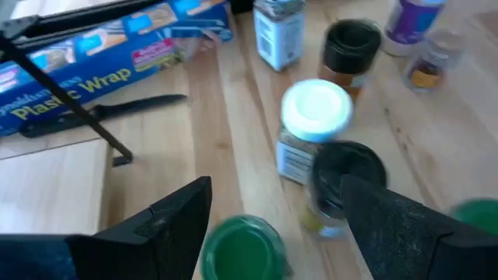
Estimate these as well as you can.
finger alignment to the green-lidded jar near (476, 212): 103 millimeters to the right / 21 millimeters down
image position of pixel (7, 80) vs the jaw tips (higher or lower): higher
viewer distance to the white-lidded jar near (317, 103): 167 millimeters
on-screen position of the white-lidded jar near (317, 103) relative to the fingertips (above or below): above
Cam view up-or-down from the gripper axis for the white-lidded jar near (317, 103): up
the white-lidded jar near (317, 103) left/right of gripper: right
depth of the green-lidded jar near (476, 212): 125 millimeters
